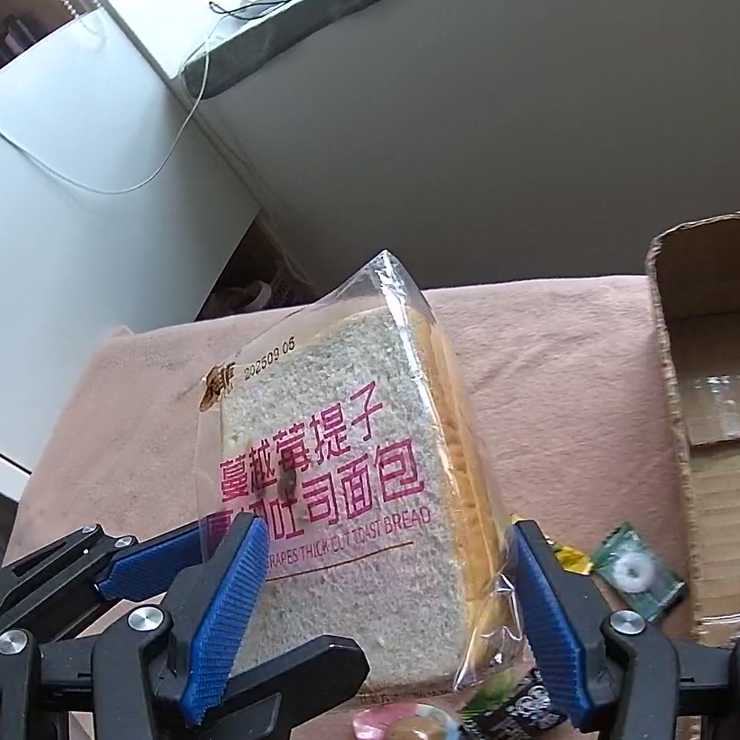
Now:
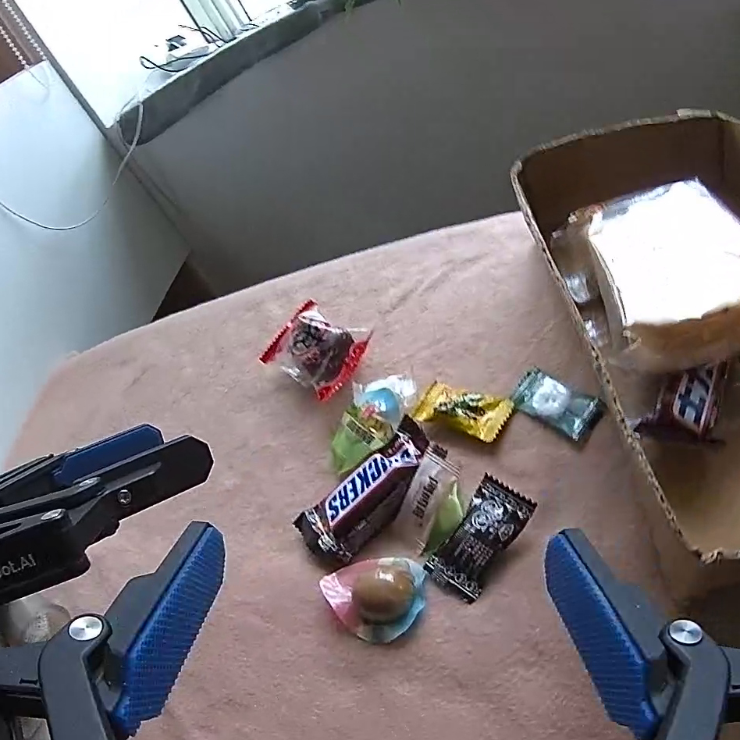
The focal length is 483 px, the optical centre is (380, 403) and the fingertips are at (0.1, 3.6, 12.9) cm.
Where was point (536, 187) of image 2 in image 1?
[671, 273]
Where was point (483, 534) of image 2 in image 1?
[525, 719]
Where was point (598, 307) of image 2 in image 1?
[710, 454]
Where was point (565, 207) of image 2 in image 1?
[697, 302]
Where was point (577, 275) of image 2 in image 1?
[696, 408]
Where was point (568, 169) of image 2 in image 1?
[712, 255]
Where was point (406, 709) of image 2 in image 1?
out of view
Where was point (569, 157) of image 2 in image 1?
[716, 239]
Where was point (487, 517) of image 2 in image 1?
[533, 704]
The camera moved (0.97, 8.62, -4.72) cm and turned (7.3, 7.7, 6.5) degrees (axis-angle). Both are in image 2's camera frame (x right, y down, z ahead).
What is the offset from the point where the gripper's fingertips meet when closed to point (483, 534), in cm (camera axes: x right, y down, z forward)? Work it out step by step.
Match in image 1: (525, 719)
Lens distortion: too large to triangulate
Depth ≈ 19.6 cm
Right of the camera ≈ 4.4 cm
Down from the camera ≈ 5.6 cm
From the fingertips = (right, down, depth) - fingertips = (4.4, 5.6, 19.6) - (0.1, 3.6, 12.9) = (4.3, 2.0, 6.7) cm
Between the fingers? no
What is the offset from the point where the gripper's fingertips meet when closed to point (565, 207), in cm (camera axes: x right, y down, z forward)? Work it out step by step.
Match in image 1: (697, 302)
Lens distortion: large, but it mostly cancels out here
With the camera's turn undone = (697, 302) rotated by (-7.3, -7.7, -6.5) degrees = (597, 341)
Shift in y = 341 - 207 = 134 px
Pixels from centre = 341 - 403 = -62 px
Depth = (focal length × move down - pixels from centre × move ahead) / shift = (483 × 8.62 - (-62) × (-4.72)) / 134 = (4163.46 - 292.64) / 134 = 3870.82 / 134 = 28.9 cm
Right of the camera ≈ 12.5 cm
Down from the camera ≈ -13.2 cm
From the fingertips = (right, down, depth) - fingertips = (12.5, -13.2, 28.9) - (0.1, 3.6, 12.9) = (12.4, -16.8, 16.0) cm
Between the fingers? no
